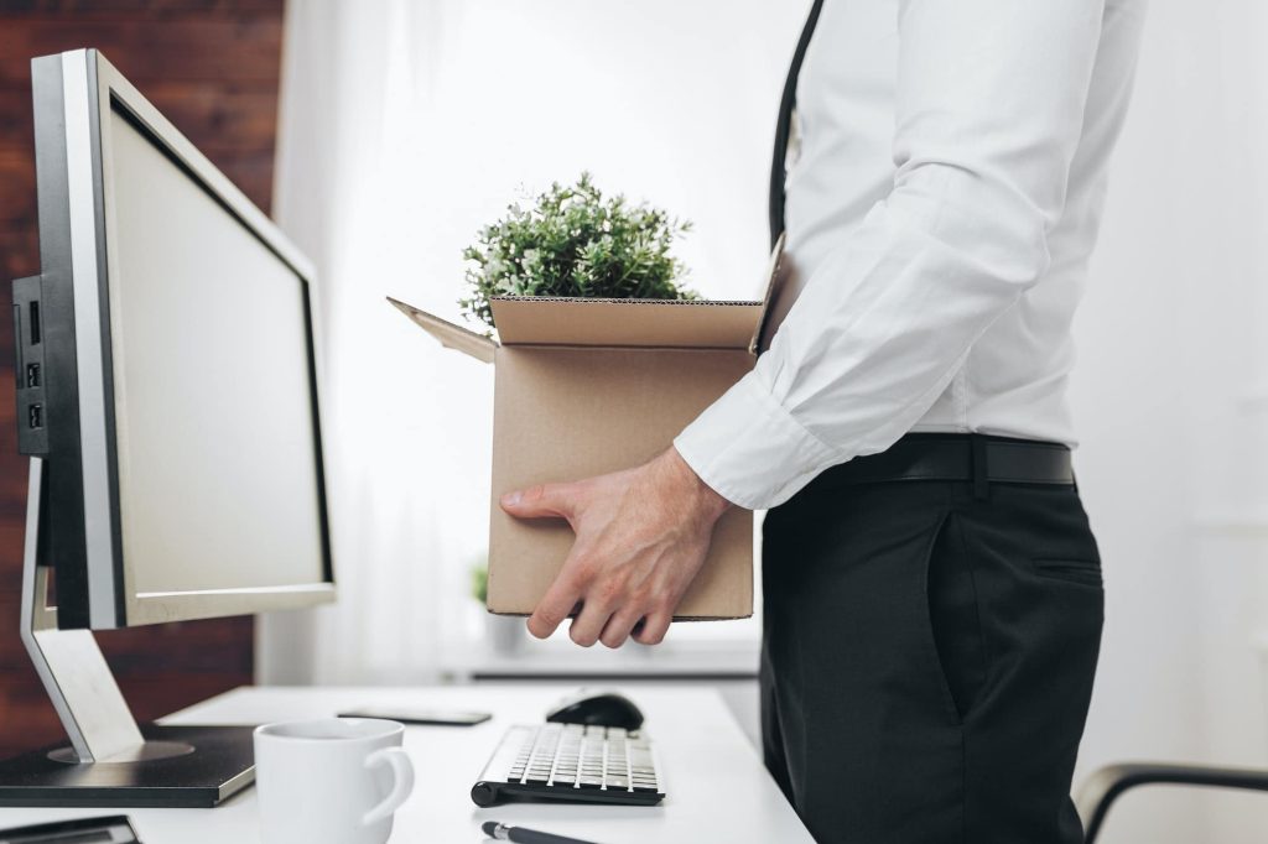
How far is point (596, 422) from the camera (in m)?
0.730
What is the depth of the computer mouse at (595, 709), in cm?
102.1
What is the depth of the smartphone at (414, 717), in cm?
110.4
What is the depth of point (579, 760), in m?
0.786
